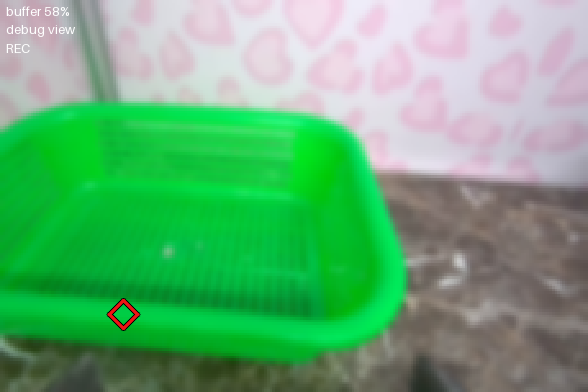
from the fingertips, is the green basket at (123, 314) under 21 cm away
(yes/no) Yes.
